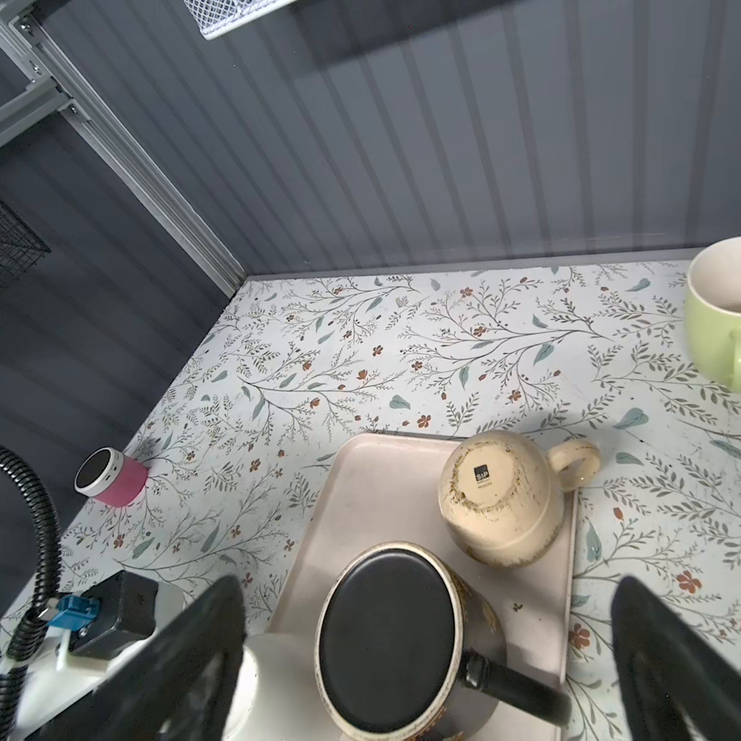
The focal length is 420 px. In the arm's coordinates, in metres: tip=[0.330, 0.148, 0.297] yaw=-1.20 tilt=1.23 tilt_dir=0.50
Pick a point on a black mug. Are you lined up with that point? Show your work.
Black mug: pixel (389, 636)
Going straight down, the gripper lands at: (557, 706)
Offset right in the image: about -0.089 m
Offset up in the image: about 0.030 m
Image right, in the arm's axes = (cos(yaw), sin(yaw)) = (cos(-1.20), sin(-1.20)) = (0.362, -0.932)
Image up, in the arm's axes = (-sin(yaw), cos(yaw)) = (0.932, 0.362)
Move = offset right * image right + offset up * image up = -0.089 * (0.362, -0.932) + 0.030 * (0.932, 0.362) = (-0.004, 0.094) m
Goal = tip + move = (0.330, 0.148) + (-0.004, 0.094) = (0.326, 0.242) m
Distance to move = sqrt((-0.004)^2 + 0.094^2) = 0.094 m
Lined up (within 0.02 m)? 0.094 >= 0.02, so no
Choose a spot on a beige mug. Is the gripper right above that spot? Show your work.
Beige mug: pixel (498, 499)
Going straight down, the gripper lands at: (557, 706)
Offset right in the image: about -0.018 m
Offset up in the image: about 0.109 m
Image right, in the arm's axes = (cos(yaw), sin(yaw)) = (cos(-1.20), sin(-1.20)) = (0.362, -0.932)
Image up, in the arm's axes = (-sin(yaw), cos(yaw)) = (0.932, 0.362)
Move = offset right * image right + offset up * image up = -0.018 * (0.362, -0.932) + 0.109 * (0.932, 0.362) = (0.095, 0.056) m
Goal = tip + move = (0.330, 0.148) + (0.095, 0.056) = (0.425, 0.204) m
Distance to move = sqrt(0.095^2 + 0.056^2) = 0.110 m
Lined up (within 0.02 m)? 0.110 >= 0.02, so no
